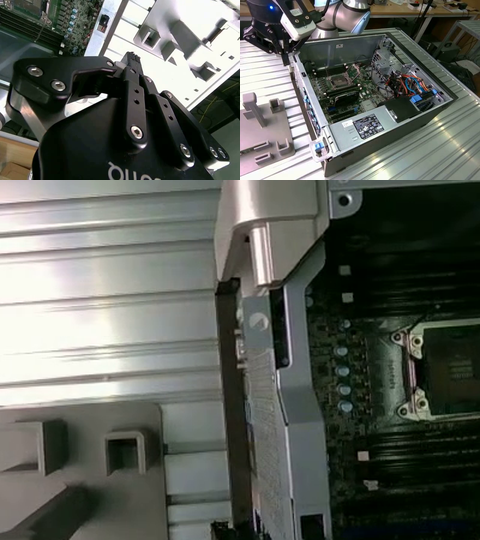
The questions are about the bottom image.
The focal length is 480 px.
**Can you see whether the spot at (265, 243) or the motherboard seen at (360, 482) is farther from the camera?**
the motherboard seen at (360, 482)

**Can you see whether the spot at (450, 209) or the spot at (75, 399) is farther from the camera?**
the spot at (75, 399)

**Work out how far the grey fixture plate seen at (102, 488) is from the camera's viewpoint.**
35 centimetres

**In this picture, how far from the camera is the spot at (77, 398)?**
36 centimetres

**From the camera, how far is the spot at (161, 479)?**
36 centimetres

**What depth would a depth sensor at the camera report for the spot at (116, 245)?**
37 centimetres

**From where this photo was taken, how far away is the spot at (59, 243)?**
37 centimetres

